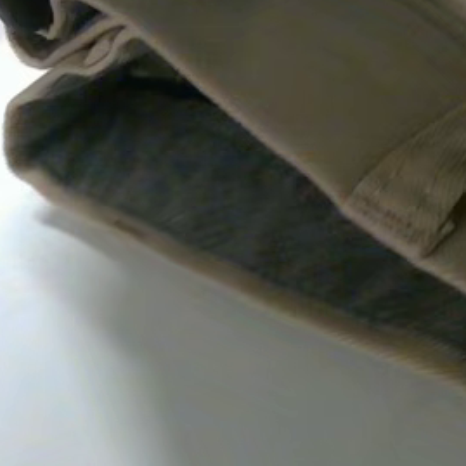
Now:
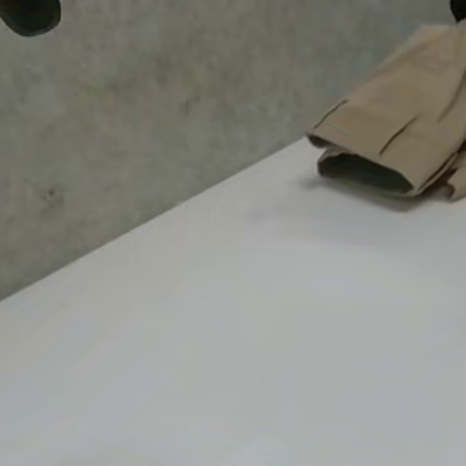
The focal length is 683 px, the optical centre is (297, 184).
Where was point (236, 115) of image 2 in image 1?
out of view
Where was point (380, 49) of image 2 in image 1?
out of view
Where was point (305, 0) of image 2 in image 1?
out of view
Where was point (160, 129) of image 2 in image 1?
out of view
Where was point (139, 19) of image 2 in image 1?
out of view
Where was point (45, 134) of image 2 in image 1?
out of view
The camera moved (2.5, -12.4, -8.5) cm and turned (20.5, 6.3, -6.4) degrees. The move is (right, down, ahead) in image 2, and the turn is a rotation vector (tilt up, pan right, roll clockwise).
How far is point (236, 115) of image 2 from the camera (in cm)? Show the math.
Match in image 1: out of view, so can't triangulate
Depth: about 89.1 cm
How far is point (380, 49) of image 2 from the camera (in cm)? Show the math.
Match in image 1: out of view, so can't triangulate
Depth: about 110.5 cm
